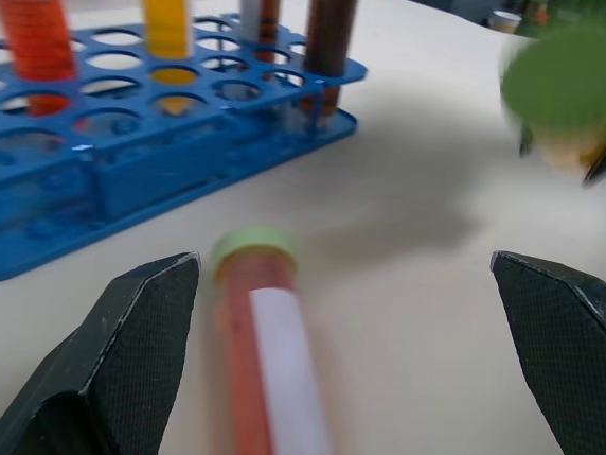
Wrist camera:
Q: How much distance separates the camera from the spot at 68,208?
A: 0.194 metres
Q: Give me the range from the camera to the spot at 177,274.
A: 0.089 metres
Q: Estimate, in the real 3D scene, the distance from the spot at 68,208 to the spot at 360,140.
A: 0.192 metres
